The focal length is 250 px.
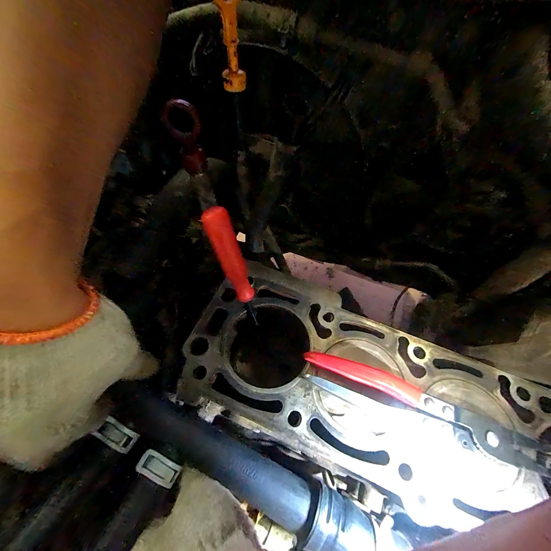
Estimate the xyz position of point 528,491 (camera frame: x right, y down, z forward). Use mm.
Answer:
(194, 165, 189)

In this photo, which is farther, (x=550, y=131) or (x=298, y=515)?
(x=550, y=131)

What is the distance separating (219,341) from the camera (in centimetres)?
24.3

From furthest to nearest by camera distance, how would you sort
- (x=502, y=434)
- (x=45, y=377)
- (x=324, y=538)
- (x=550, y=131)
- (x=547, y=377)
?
1. (x=550, y=131)
2. (x=547, y=377)
3. (x=502, y=434)
4. (x=324, y=538)
5. (x=45, y=377)

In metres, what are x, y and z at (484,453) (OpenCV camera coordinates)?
(0.168, 0.143, 0.198)

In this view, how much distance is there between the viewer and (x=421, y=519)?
0.595 ft

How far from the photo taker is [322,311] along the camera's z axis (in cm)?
26.3

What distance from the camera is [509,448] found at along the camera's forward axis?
0.202 metres

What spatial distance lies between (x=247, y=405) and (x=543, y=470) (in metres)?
0.243

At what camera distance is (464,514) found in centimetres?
18.5

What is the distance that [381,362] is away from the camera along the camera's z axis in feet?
0.776

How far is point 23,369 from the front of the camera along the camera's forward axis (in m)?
0.134

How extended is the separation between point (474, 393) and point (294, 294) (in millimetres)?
191

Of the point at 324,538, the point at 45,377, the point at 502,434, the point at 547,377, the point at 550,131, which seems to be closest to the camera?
the point at 45,377

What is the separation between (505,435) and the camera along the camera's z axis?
209 mm

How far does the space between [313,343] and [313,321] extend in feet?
0.076

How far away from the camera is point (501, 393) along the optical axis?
0.228 metres

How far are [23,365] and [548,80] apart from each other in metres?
0.587

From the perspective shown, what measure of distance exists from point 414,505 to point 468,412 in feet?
0.290

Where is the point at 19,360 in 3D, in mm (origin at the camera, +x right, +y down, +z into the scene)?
(-138, 46, 133)

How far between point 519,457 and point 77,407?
333 millimetres

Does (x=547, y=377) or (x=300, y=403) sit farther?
(x=547, y=377)

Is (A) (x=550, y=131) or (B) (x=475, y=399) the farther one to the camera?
(A) (x=550, y=131)
